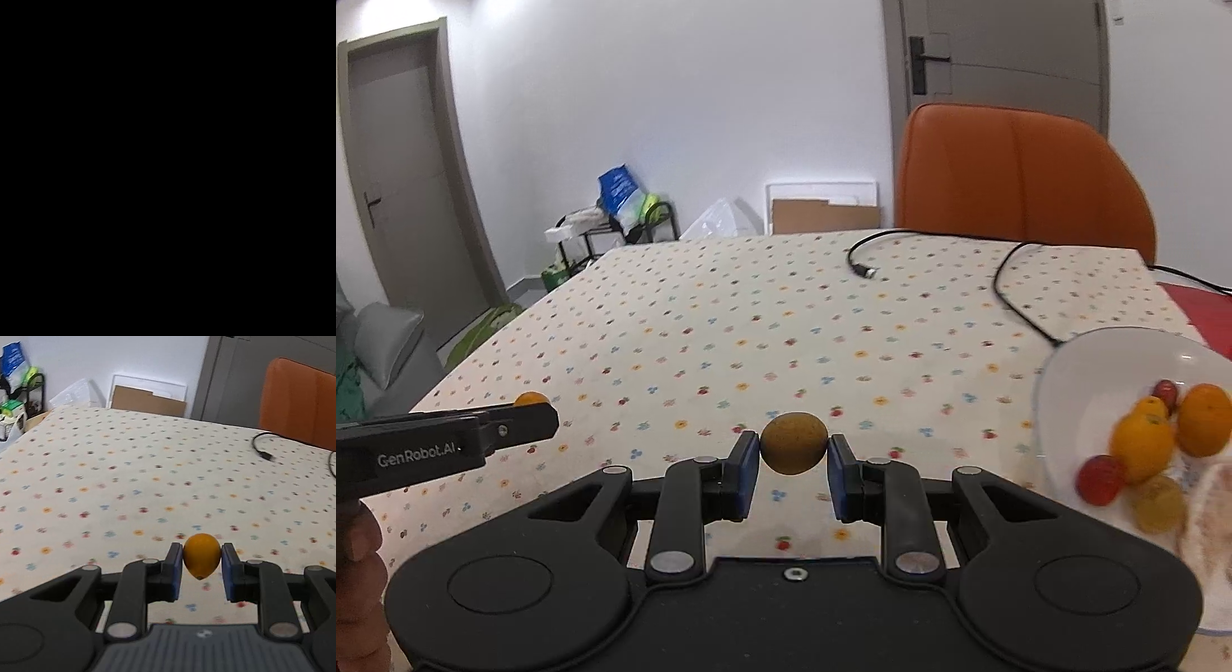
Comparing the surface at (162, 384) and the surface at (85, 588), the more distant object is the surface at (162, 384).
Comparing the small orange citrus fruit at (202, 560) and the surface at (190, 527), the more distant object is the surface at (190, 527).
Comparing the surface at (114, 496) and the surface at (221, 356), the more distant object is the surface at (221, 356).
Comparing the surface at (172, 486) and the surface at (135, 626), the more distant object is the surface at (172, 486).
